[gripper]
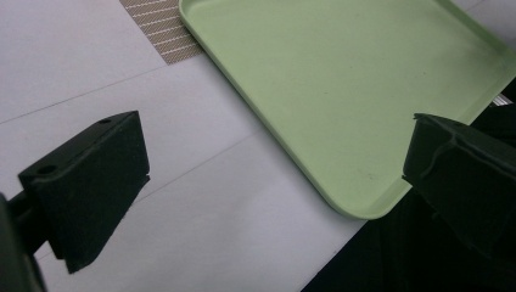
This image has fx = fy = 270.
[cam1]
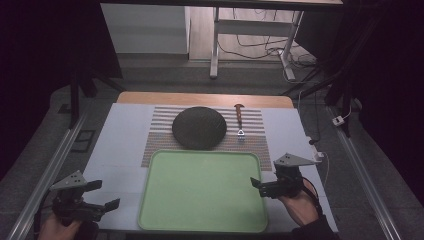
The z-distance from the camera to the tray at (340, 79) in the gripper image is 26.5 cm.
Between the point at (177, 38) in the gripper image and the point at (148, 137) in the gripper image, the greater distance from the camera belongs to the point at (177, 38) in the gripper image.
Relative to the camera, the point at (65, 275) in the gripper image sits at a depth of 14.2 cm.
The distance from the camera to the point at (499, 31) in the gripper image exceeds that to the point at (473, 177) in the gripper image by 34.2 cm.
